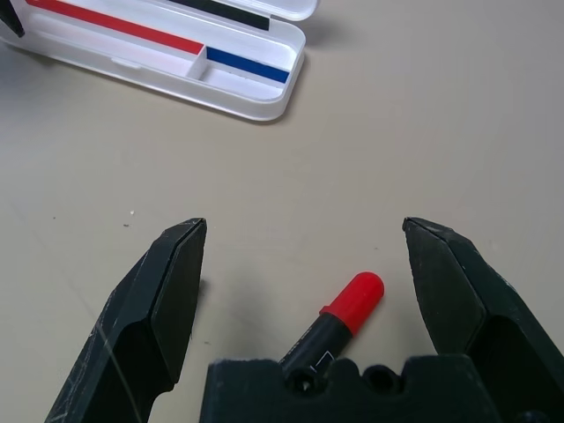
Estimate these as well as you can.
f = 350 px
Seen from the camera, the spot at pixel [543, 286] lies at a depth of 18.7 cm.
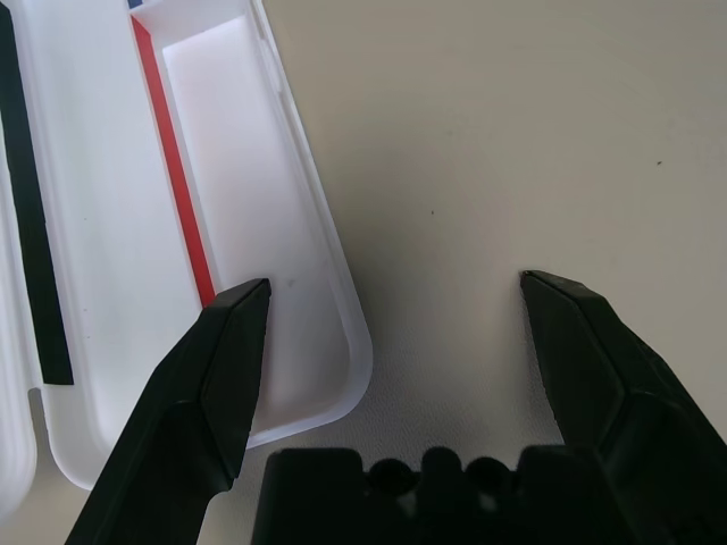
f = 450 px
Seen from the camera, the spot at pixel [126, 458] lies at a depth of 6.6 cm.
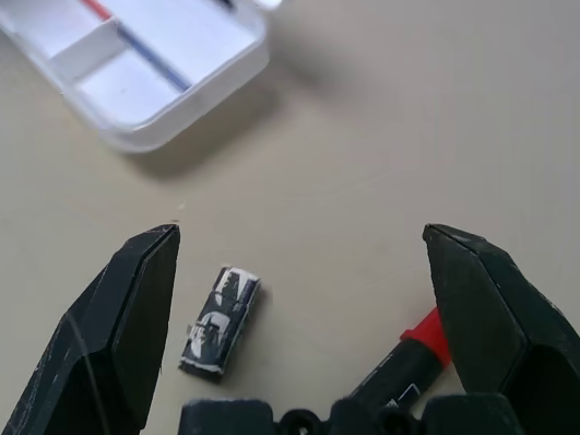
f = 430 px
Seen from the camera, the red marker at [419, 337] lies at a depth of 16.3 cm.
